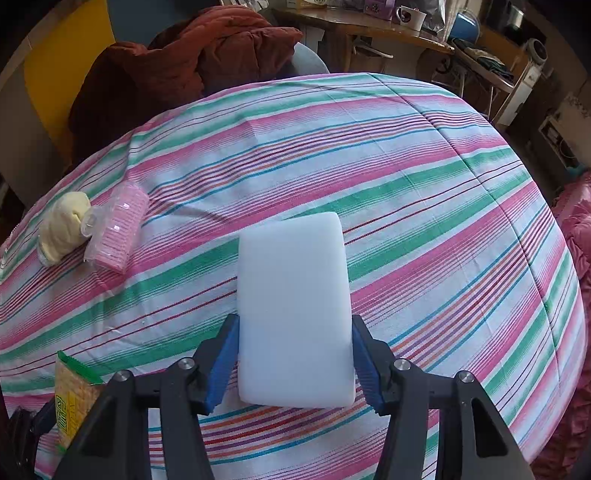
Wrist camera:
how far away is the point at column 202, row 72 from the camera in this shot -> about 25.8 centimetres
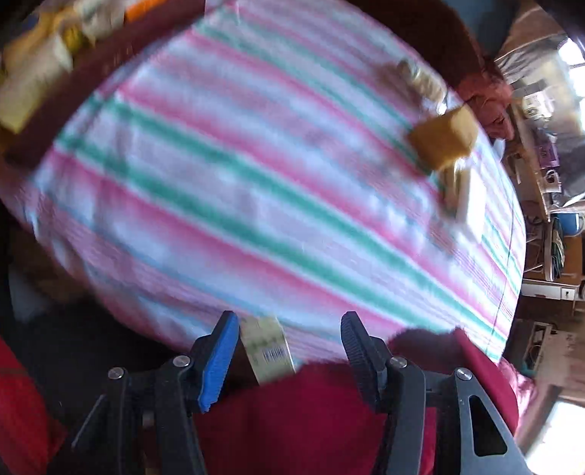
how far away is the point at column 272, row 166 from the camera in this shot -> about 18.7 centimetres
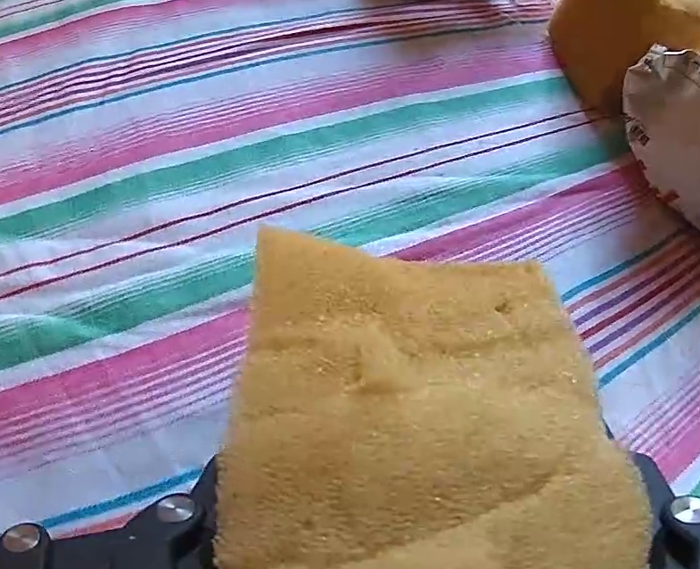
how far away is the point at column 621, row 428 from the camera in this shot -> about 14.8 centimetres
